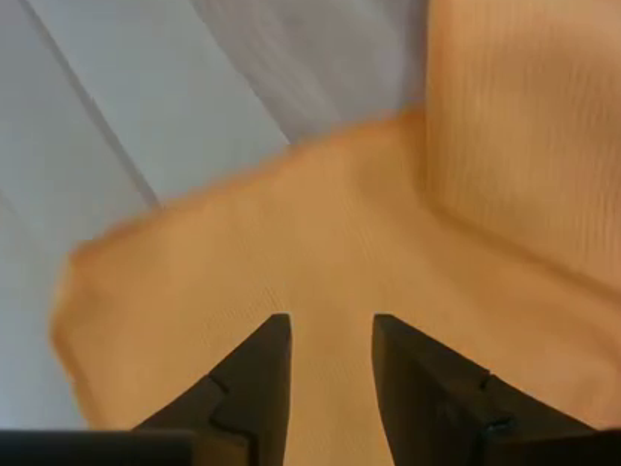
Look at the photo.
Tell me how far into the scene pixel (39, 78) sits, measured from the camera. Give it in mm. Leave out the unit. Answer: 155
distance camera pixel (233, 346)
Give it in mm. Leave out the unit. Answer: 142
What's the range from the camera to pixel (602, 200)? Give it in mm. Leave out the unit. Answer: 118
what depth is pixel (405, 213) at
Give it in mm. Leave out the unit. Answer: 139
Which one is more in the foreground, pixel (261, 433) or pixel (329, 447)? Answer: pixel (261, 433)
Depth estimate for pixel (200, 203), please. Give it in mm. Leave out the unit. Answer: 147
